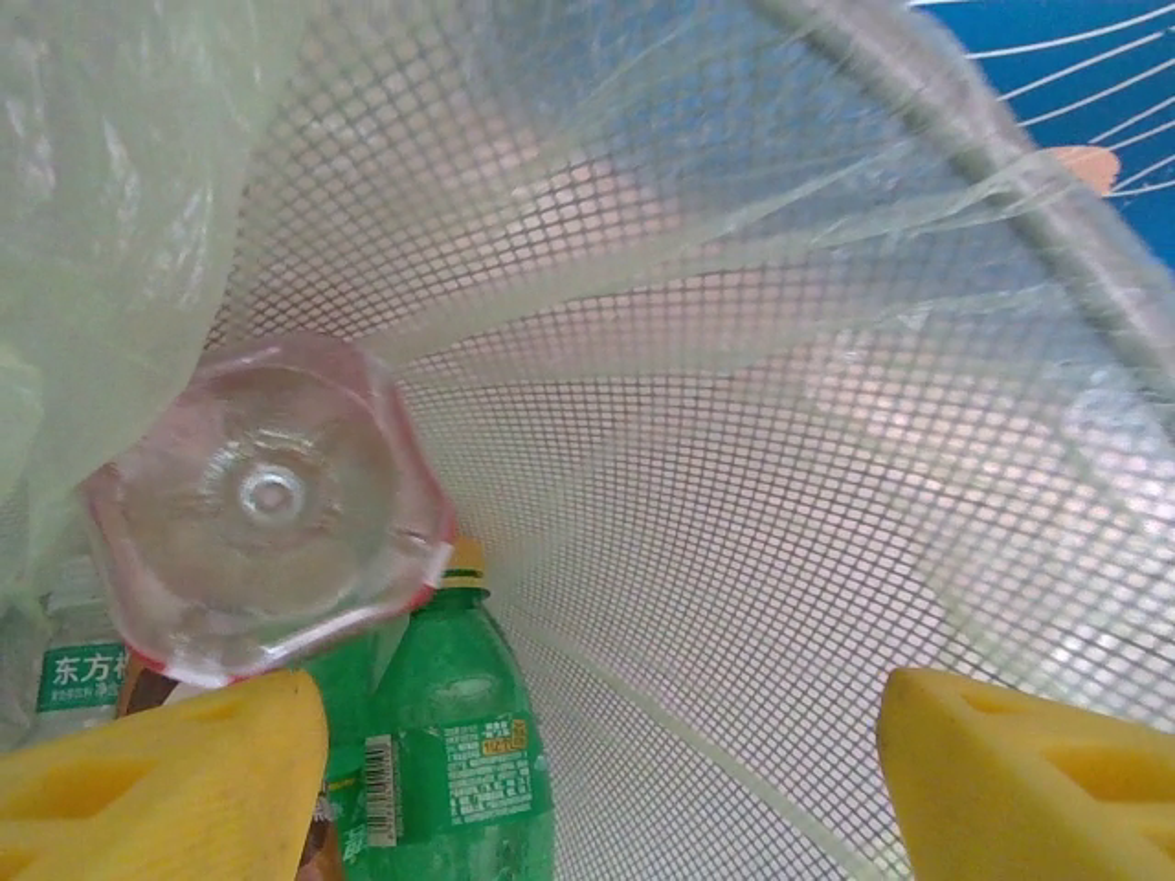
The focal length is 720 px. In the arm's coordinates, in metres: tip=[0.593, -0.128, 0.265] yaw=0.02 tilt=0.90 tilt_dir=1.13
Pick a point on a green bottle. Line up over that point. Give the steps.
Green bottle: at (450, 735)
Spot straight below the gripper: (354, 697)
Error right in the picture ≈ 0.026 m
Error up in the picture ≈ -0.011 m
Picture right, in the arm's axes = (cos(yaw), sin(yaw)) = (cos(0.02), sin(0.02)) = (1.000, 0.020)
Picture up, in the arm's axes = (-sin(yaw), cos(yaw)) = (-0.020, 1.000)
Move = error right * picture right + error up * picture up = 0.026 * (1.000, 0.020) + (-0.011) * (-0.020, 1.000) = (0.026, -0.010) m
Target = tip + move = (0.593, -0.128) + (0.026, -0.010) = (0.619, -0.138) m
Distance to move = sqrt(0.026^2 + (-0.010)^2) = 0.028 m
Already lined up (within 0.02 m)? 0.028 >= 0.02, so no
